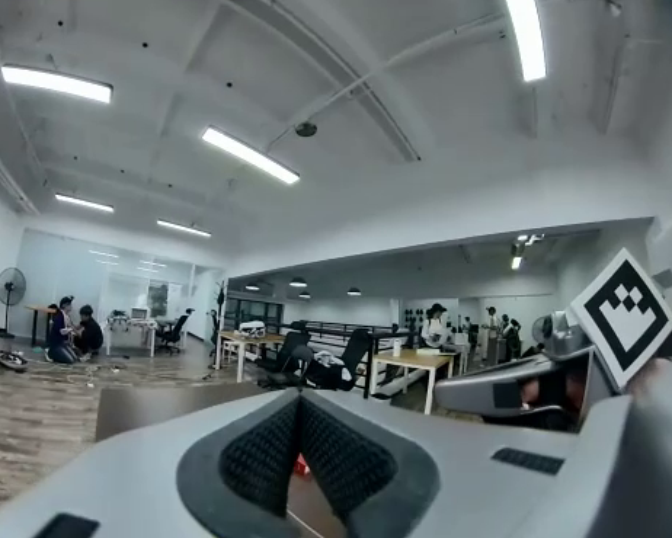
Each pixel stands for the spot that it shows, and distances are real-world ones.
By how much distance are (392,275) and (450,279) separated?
57.66 inches

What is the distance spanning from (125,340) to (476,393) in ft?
17.964

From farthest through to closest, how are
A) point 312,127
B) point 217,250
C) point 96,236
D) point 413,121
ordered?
point 217,250 > point 96,236 > point 413,121 > point 312,127

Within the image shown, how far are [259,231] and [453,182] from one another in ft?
12.832

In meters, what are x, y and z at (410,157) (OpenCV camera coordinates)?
(1.040, -1.497, 2.831)

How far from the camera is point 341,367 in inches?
96.25

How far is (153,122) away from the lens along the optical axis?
6.843 feet

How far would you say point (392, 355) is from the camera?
264.9 centimetres

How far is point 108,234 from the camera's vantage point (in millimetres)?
3180

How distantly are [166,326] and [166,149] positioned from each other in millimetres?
3725

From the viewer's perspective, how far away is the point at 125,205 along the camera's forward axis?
345.1 cm

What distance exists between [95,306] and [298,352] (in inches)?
175.40

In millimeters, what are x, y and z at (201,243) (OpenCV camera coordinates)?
(-3362, -700, 4871)

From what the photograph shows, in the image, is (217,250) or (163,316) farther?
(217,250)

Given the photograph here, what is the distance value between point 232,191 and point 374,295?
3969mm

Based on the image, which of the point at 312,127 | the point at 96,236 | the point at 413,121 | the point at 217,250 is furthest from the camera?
the point at 217,250

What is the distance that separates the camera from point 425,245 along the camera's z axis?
269.7 centimetres

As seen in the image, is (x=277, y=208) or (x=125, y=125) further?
(x=277, y=208)

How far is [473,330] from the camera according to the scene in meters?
5.319

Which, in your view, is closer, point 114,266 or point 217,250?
point 114,266

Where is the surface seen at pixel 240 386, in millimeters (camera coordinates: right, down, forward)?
(-505, 644, 1021)

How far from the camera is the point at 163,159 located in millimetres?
2815

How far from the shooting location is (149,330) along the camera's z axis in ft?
11.274
